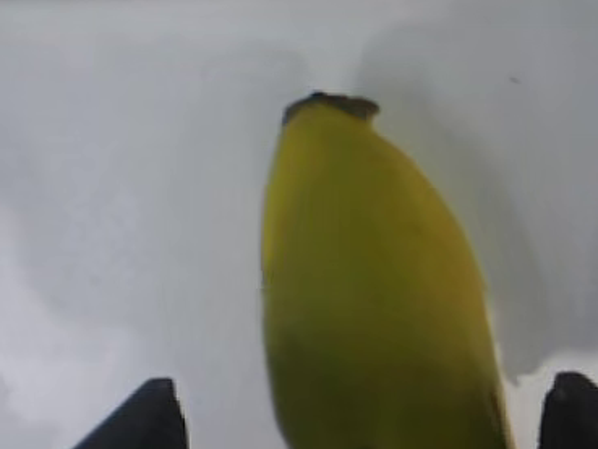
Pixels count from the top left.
Prompt: I want the one farther from the camera, the banana at pixel (386, 425) or the point at (542, 294). Use a full sentence.
Response: Ranking the banana at pixel (386, 425) and the point at (542, 294) by depth, the farther comes out as the point at (542, 294).

Prompt: I want the one farther from the camera, the point at (336, 415) or the point at (240, 101). Use a full sentence.
Response: Ranking the point at (336, 415) and the point at (240, 101) by depth, the farther comes out as the point at (240, 101).

Prompt: Where along the depth axis is the point at (323, 55), counting from the camera, in cm? No need to be exact. Use a full sentence.
Response: The photo places the point at (323, 55) at a depth of 13 centimetres.

Prompt: Along the viewing direction, how far away is the point at (352, 55), in cm? No need to be exact. Use a full sentence.
Response: Relative to the camera, the point at (352, 55) sits at a depth of 13 centimetres.

Prompt: I'd like the distance from the camera to the point at (587, 326). (in cm) No need to be exact. Use a full sentence.
Response: The range from the camera to the point at (587, 326) is 13 centimetres.

Prompt: If you stretched a string from the banana at pixel (386, 425) straight to the point at (376, 21), how long would it be, in cm? No need to be exact. Use a full sentence.
Response: The straight-line distance between the banana at pixel (386, 425) and the point at (376, 21) is 6 centimetres.

Prompt: need distance the point at (587, 326) to the point at (352, 55)
(in cm) No need to be exact. Use a full sentence.
Response: The distance of the point at (587, 326) from the point at (352, 55) is about 6 centimetres.

Prompt: Camera distance of the point at (376, 21), in cm? No need to be exact. Use a full sentence.
Response: The point at (376, 21) appears at a camera distance of 13 centimetres.

